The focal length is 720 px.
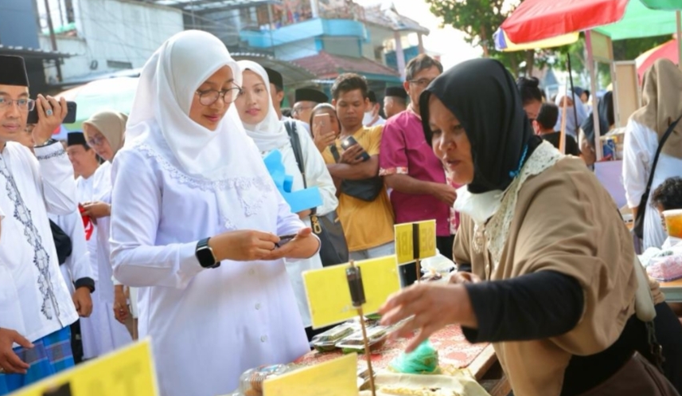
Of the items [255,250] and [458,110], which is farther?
[255,250]

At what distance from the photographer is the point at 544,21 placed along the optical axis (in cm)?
508

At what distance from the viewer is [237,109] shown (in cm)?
352

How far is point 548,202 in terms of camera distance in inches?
59.7

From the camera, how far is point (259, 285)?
2.38m

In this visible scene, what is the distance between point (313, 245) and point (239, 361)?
1.44 feet

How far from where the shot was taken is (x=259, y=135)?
3543mm

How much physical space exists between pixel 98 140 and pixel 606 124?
302 inches

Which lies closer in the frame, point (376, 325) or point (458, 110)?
point (458, 110)

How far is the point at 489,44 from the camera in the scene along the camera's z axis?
1555cm

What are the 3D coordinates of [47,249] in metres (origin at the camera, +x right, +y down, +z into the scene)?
(-1.23, 0.22, 3.05)

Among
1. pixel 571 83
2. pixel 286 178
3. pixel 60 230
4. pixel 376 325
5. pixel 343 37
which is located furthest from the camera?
pixel 343 37

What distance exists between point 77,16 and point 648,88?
555 inches

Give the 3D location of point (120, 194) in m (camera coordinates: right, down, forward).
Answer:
(-0.68, -0.01, 2.24)

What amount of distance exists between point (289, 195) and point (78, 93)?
656cm

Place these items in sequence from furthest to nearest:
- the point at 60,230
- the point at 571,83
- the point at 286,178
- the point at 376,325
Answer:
the point at 571,83, the point at 60,230, the point at 286,178, the point at 376,325

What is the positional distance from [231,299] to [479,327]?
1.19 metres

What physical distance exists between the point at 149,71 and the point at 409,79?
2394 mm

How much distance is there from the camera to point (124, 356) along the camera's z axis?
1.11m

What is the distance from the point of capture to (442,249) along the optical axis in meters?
4.49

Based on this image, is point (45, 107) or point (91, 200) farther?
point (91, 200)

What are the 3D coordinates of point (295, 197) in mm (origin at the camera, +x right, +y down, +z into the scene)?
(-196, -3, 3146)

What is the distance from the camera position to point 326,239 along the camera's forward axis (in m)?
3.94
